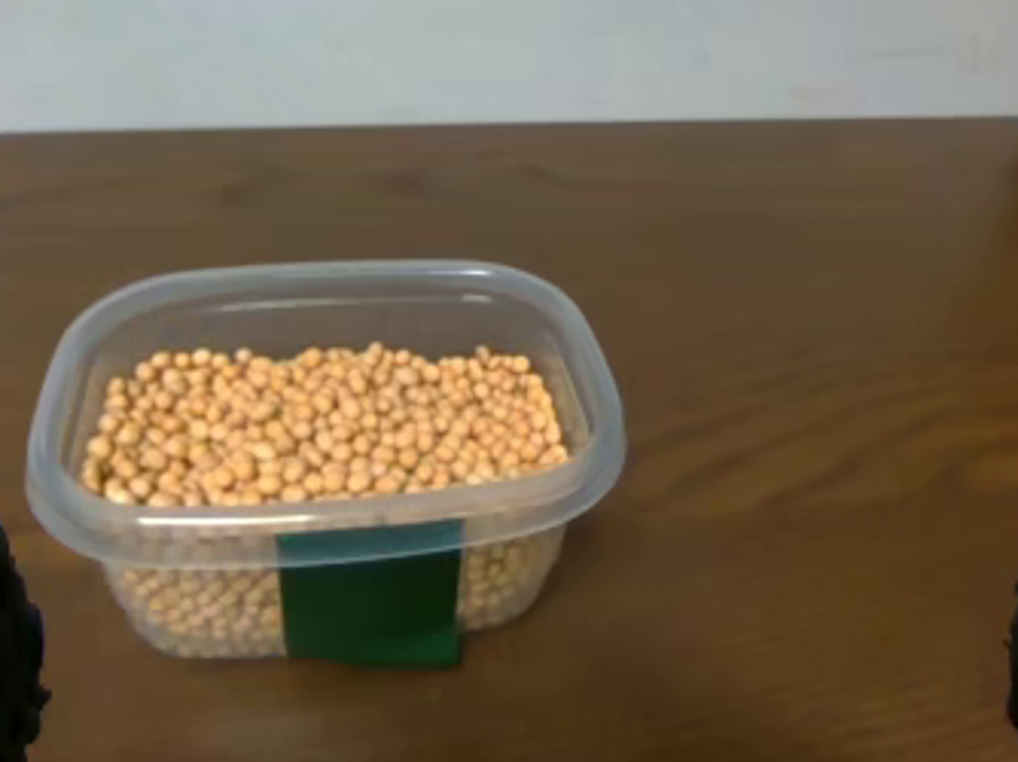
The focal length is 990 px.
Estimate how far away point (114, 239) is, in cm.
48.2
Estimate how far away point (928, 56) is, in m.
0.66
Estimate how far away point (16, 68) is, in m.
0.56
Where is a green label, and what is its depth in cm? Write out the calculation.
Position in the image: (370, 605)
Edges: (281, 594), (455, 594)
Apparent span = 455 - 281 = 174 px
Actual span ~ 4.5 cm
Distance = focal length * actual span / apparent span = 990 * 4.5 / 174 = 25.6 cm
